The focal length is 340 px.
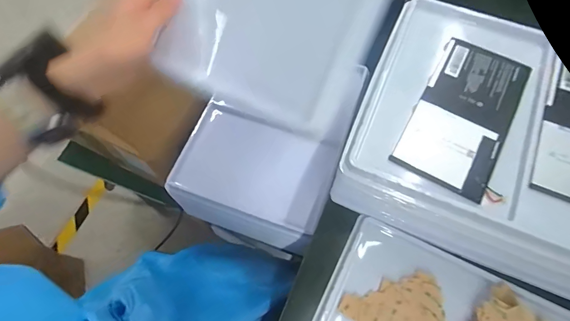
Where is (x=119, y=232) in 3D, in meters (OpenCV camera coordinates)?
(-0.558, 0.240, 1.147)

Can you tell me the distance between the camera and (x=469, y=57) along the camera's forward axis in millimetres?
380

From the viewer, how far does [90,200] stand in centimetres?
114.9

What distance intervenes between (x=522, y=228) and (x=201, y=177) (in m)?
0.599

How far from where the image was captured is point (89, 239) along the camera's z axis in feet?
3.674

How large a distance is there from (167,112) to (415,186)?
38.2cm

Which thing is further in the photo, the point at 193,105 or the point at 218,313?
the point at 193,105

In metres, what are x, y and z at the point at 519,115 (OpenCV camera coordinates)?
(0.243, -0.046, 0.354)

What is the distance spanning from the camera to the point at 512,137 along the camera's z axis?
1.134 ft

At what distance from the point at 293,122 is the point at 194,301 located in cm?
30.9

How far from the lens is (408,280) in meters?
0.384

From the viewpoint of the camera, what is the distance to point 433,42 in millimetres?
388

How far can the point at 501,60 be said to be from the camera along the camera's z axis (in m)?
0.379

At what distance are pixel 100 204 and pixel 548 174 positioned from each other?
3.940 ft

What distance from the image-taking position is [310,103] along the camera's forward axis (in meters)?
0.556

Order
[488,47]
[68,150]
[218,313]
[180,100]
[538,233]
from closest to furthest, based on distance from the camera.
[538,233] < [488,47] < [218,313] < [180,100] < [68,150]

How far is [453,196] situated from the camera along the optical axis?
32.3 cm

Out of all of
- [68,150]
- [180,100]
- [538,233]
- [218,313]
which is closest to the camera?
[538,233]

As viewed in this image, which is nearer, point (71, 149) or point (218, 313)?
point (218, 313)

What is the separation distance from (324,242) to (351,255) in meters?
0.036

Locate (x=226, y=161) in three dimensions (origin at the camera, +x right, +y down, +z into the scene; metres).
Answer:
(-0.128, 0.001, 0.750)

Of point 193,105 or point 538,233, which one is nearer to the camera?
point 538,233

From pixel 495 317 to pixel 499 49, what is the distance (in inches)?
11.43
